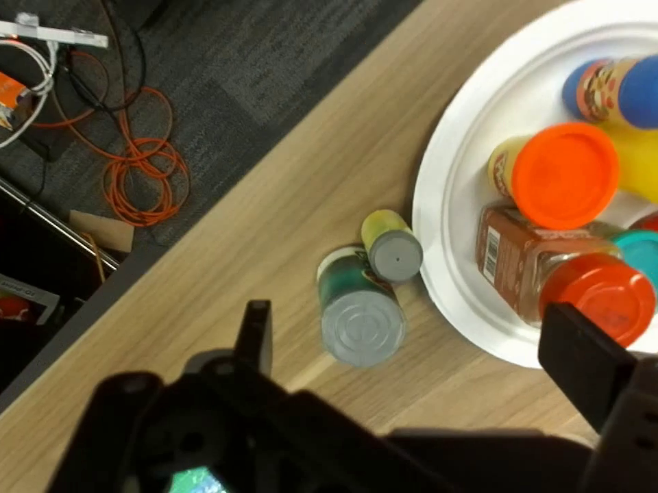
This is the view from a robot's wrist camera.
Checking: how far is the teal lid @ (650, 262) from my camera right now, in mm?
Answer:
269
Distance from the teal lid @ (650, 262) to point (650, 402), in mm?
Answer:
204
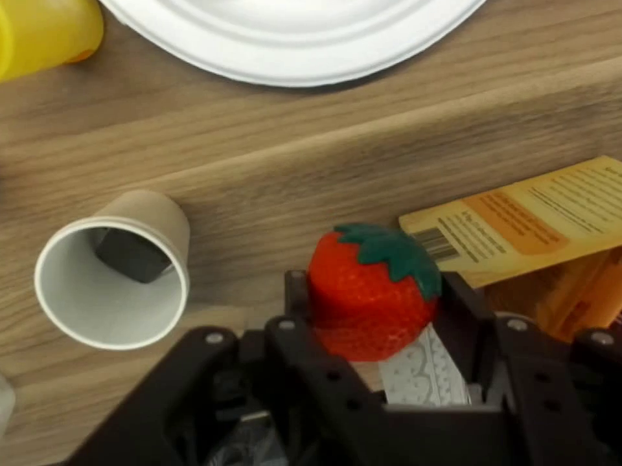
Checking: how far is point (575, 167) from my camera right now, in mm?
Answer:
251
Distance from the red strawberry toy @ (369, 304) to point (210, 115), in mm?
Answer:
134
